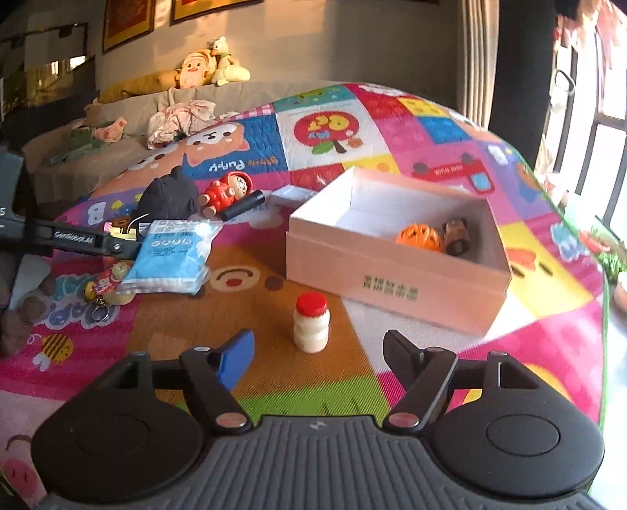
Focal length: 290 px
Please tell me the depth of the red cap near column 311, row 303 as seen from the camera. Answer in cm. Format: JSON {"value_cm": 20.4}
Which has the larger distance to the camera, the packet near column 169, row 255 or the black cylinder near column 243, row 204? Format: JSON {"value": "black cylinder"}
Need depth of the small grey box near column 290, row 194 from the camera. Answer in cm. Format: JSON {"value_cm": 43.7}
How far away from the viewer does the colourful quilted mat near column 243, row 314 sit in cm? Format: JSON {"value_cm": 25.0}
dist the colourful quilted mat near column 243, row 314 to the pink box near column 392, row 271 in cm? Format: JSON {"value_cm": 13.4}
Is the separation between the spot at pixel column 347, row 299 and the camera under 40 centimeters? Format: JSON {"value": true}
